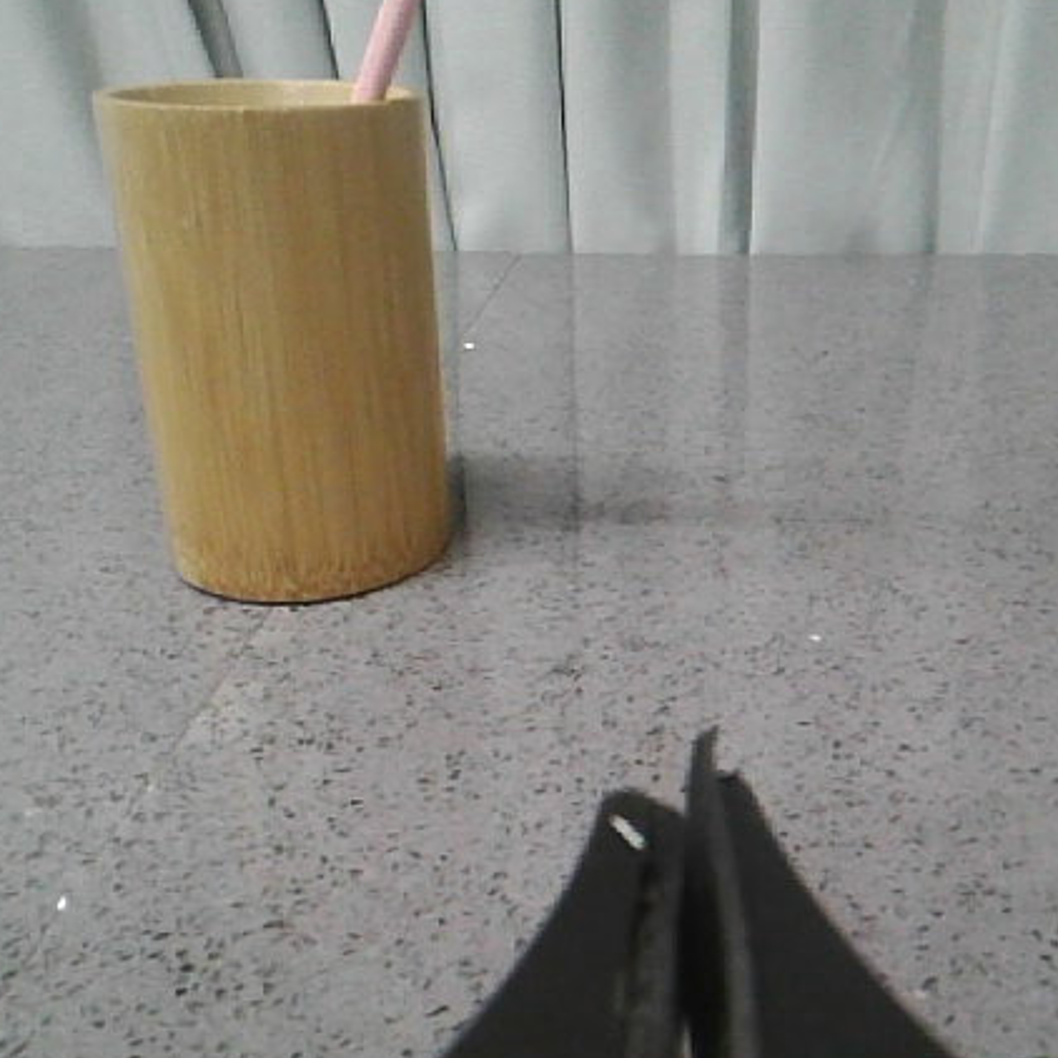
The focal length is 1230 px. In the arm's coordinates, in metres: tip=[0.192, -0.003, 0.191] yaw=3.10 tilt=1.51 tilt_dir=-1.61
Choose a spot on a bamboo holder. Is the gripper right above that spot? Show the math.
Bamboo holder: pixel (292, 334)
Going straight down, the gripper lands: below the picture
Offset right in the picture ≈ -0.095 m
Offset up in the picture ≈ 0.212 m
Picture right, in the arm's axes = (cos(yaw), sin(yaw)) = (cos(3.10), sin(3.10)) = (-0.999, 0.042)
Picture up, in the arm's axes = (-sin(yaw), cos(yaw)) = (-0.042, -0.999)
Move = offset right * picture right + offset up * picture up = -0.095 * (-0.999, 0.042) + 0.212 * (-0.042, -0.999) = (0.086, -0.216) m
Goal = tip + move = (0.192, -0.003) + (0.086, -0.216) = (0.278, -0.219) m
Distance to move = sqrt(0.086^2 + (-0.216)^2) = 0.232 m
Lined up (within 0.02 m)? 0.232 >= 0.02, so no
